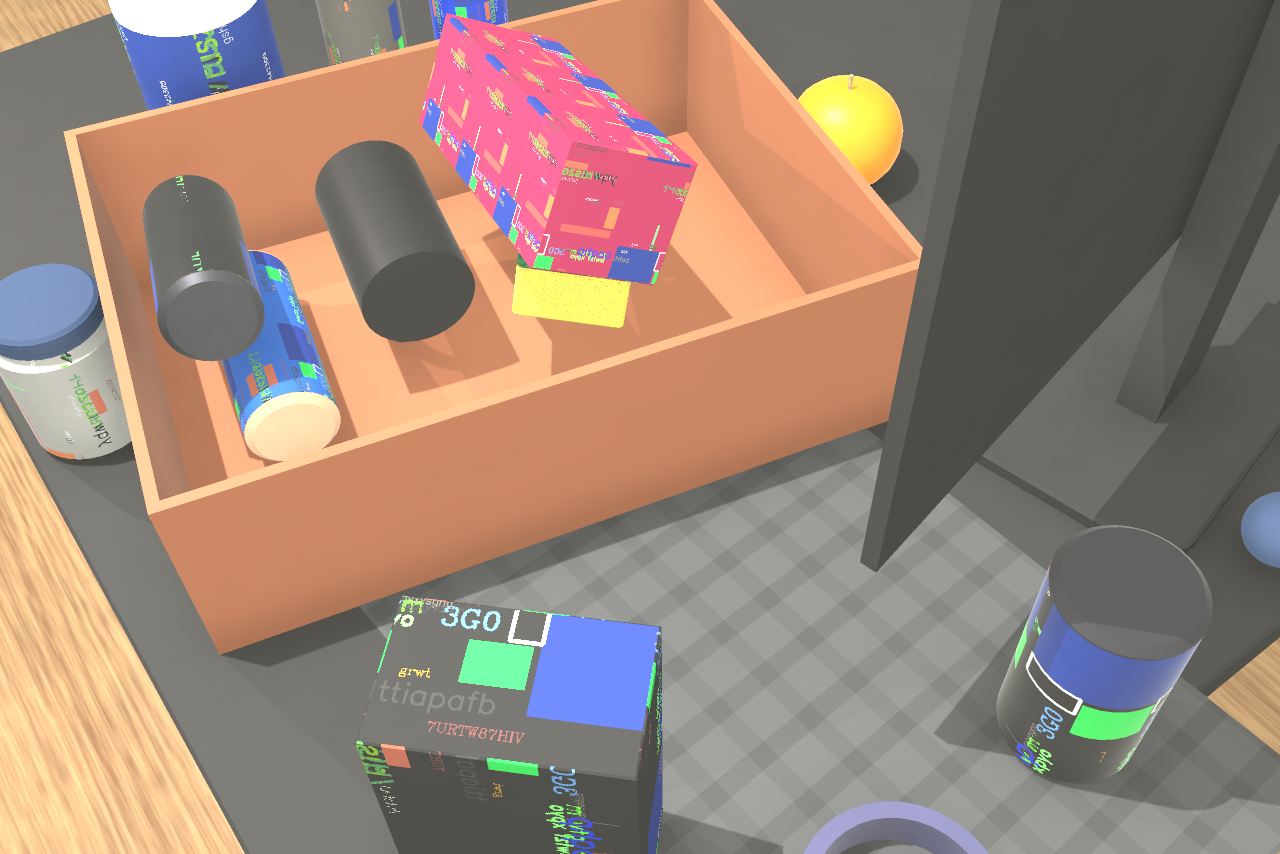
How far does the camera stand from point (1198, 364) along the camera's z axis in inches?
29.62

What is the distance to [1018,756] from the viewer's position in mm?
613

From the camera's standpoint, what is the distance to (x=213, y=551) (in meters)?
0.605

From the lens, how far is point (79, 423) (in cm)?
71.8

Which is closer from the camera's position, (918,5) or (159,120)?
(159,120)

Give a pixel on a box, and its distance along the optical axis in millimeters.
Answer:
(516, 732), 453 millimeters

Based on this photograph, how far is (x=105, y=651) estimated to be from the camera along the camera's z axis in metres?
1.357

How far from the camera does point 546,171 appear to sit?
62.0cm

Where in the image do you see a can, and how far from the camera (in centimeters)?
(201, 270), 65.6 centimeters

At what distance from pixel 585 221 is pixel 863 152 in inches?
11.27

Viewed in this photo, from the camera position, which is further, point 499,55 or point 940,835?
point 499,55

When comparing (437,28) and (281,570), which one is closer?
(281,570)

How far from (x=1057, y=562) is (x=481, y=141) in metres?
0.364

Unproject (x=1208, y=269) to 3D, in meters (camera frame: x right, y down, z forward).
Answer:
(0.286, -0.079, 0.654)

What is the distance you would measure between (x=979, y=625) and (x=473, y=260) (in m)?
0.396

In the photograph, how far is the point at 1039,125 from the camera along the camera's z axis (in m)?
0.404

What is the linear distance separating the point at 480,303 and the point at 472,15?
0.694 feet

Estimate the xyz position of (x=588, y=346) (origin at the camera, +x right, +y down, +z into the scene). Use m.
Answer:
(-0.032, -0.049, 0.795)

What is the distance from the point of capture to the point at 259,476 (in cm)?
58.4
